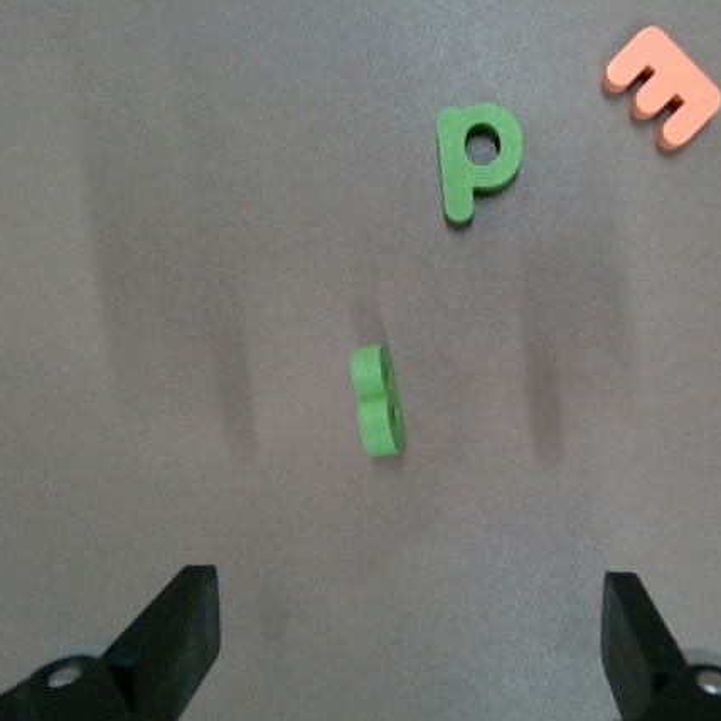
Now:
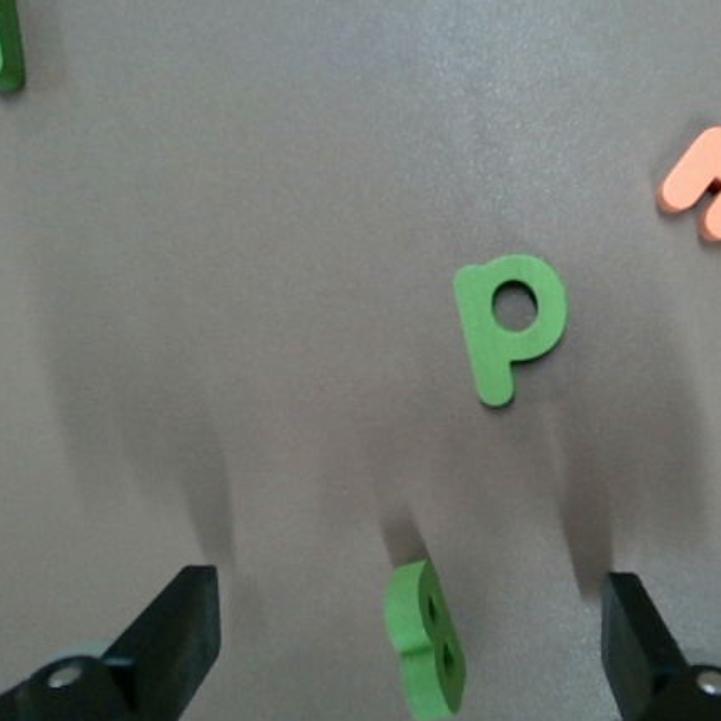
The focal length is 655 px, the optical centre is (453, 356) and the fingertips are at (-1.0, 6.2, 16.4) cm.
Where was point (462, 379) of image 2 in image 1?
[433, 203]
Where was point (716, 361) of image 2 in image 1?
[633, 214]
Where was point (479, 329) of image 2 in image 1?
[452, 160]
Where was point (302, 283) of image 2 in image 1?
[314, 110]
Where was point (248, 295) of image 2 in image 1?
[268, 114]
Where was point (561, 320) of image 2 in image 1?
[517, 160]
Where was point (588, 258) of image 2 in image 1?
[544, 120]
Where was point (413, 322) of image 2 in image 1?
[401, 150]
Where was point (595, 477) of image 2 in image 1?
[535, 299]
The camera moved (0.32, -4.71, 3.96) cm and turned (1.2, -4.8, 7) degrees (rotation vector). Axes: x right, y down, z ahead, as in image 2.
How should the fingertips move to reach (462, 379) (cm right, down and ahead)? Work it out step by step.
Match in image 1: (433, 203)
Lens distortion: small
Without the rotation = (433, 203) rotated by (-1.2, 4.8, -7) degrees = (470, 218)
Disparity in y = 218 − 379 = -161 px
Pixels from centre = 218 − 356 = -138 px
Depth = (focal length × move down − pixels from centre × move ahead) ÷ disparity = (655 × (-4.71) − (-138) × 3.96) ÷ (-161) = (-3085.05 − (-546.48)) ÷ (-161) = -2538.57 ÷ (-161) = 15.8 cm
Right of the camera = (x − centre x) × depth ÷ focal length = (462 − 453) × 15.8 ÷ 655 = 0.2 cm
Down from the camera = (y − centre y) × depth ÷ focal length = (379 − 356) × 15.8 ÷ 655 = 0.6 cm
Offset = (right, down, depth) − fingertips = (0.2, 0.6, 15.8) − (-1.0, 6.2, 16.4) = (1.2, -5.6, -0.6) cm
Would closing now pinch that exact spot? no
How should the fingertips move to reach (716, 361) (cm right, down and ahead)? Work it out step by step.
Match in image 1: (633, 214)
Lens distortion: small
Without the rotation = (633, 214) rotated by (-1.2, 4.8, -7) degrees = (674, 200)
Disparity in y = 200 − 361 = -161 px
Pixels from centre = 200 − 356 = -156 px
Depth = (focal length × move down − pixels from centre × move ahead) ÷ disparity = (655 × (-4.71) − (-156) × 3.96) ÷ (-161) = (-3085.05 − (-617.76)) ÷ (-161) = -2467.29 ÷ (-161) = 15.3 cm
Right of the camera = (x − centre x) × depth ÷ focal length = (716 − 453) × 15.3 ÷ 655 = 6.1 cm
Down from the camera = (y − centre y) × depth ÷ focal length = (361 − 356) × 15.3 ÷ 655 = 0.1 cm
Offset = (right, down, depth) − fingertips = (6.1, 0.1, 15.3) − (-1.0, 6.2, 16.4) = (7.1, -6.1, -1.1) cm
Would closing now pinch that exact spot? no
